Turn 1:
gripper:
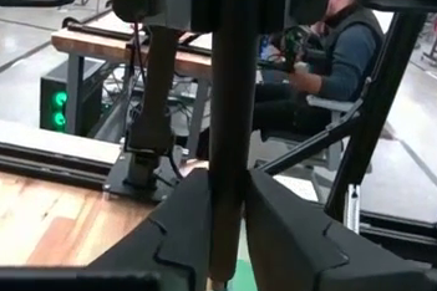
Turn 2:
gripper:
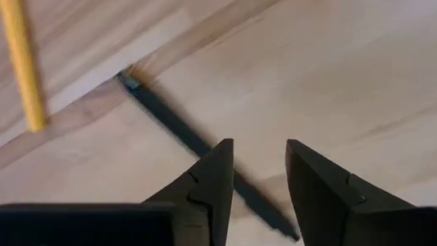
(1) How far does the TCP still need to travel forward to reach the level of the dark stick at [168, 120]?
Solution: 34 millimetres.
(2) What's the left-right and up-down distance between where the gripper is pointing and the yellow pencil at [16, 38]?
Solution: Left: 120 millimetres and up: 42 millimetres.
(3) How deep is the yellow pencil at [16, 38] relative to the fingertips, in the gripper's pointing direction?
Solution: 36 millimetres.
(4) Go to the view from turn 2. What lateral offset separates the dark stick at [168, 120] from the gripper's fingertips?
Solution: Left: 48 millimetres.
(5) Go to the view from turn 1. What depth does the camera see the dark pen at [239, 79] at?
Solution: 91 millimetres.
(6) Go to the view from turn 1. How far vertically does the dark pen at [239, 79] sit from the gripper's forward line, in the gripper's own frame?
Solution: Up: 33 millimetres.
